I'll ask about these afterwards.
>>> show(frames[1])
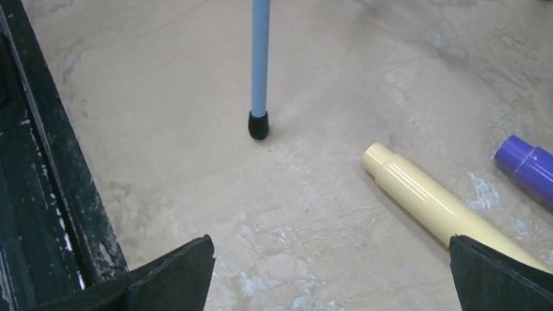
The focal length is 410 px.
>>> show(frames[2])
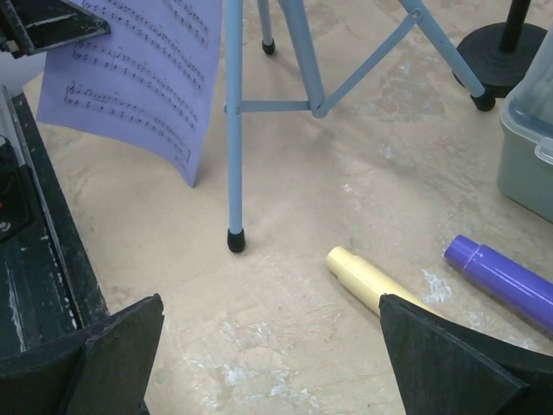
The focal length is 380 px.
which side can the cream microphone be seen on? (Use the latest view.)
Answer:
right
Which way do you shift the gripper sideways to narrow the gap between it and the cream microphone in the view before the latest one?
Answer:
right
